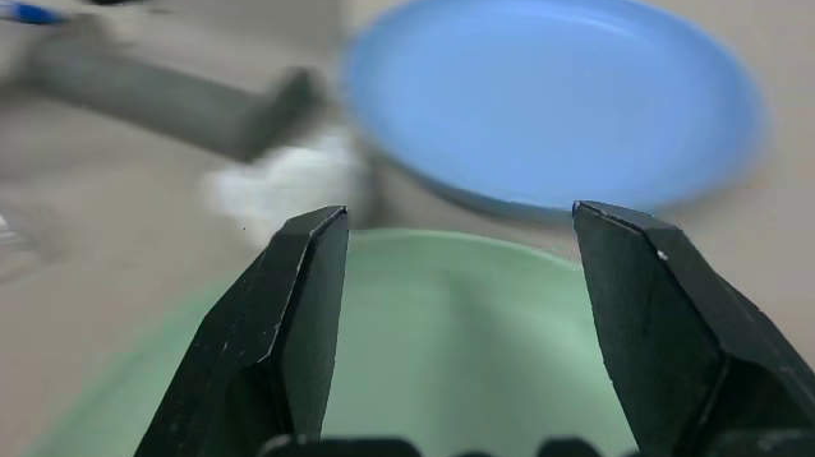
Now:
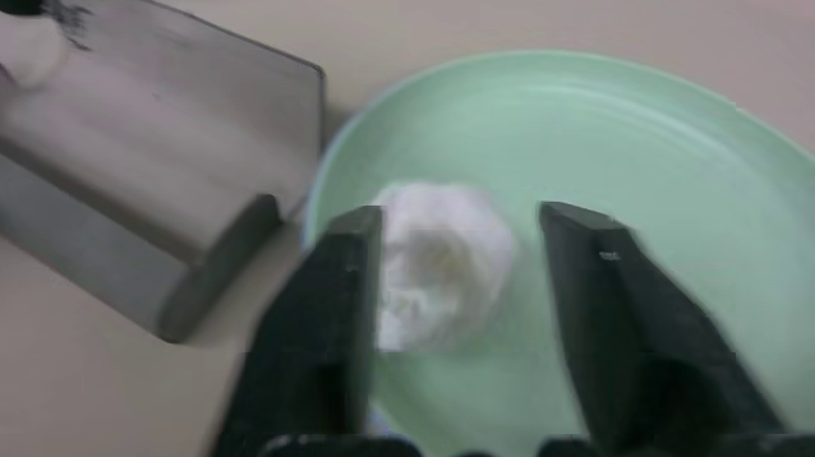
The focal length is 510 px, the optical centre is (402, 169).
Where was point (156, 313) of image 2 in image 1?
[237, 130]
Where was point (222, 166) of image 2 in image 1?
[274, 74]
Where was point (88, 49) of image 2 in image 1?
[168, 12]
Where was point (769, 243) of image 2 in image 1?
[700, 86]
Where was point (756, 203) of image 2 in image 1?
[689, 62]
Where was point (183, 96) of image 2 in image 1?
[240, 33]
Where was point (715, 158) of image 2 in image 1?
[654, 36]
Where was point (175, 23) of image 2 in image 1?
out of view
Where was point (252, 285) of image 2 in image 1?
[302, 133]
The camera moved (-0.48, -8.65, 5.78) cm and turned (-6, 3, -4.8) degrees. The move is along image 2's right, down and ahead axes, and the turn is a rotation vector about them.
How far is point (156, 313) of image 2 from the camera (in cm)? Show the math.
In image 1: (237, 130)
Lens distortion: small
Without the rotation = (237, 130) rotated by (6, -3, 4.8) degrees = (210, 59)
Parallax in y = 59 - 313 = -254 px
Pixels from centre = 59 - 169 = -110 px
Depth = (focal length · move down - pixels from centre · move ahead) / parallax = (510 · (-8.65) - (-110) · 5.78) / (-254) = (-4411.5 - (-635.8)) / (-254) = -3775.7 / (-254) = 14.9 cm
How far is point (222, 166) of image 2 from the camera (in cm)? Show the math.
In image 1: (274, 74)
Lens distortion: small
Without the rotation = (274, 74) rotated by (6, -3, 4.8) degrees = (252, 4)
Parallax in y = 4 - 166 = -162 px
Pixels from centre = 4 - 169 = -165 px
Depth = (focal length · move down - pixels from centre · move ahead) / parallax = (510 · (-8.65) - (-165) · 5.78) / (-162) = (-4411.5 - (-953.7)) / (-162) = -3457.8 / (-162) = 21.3 cm
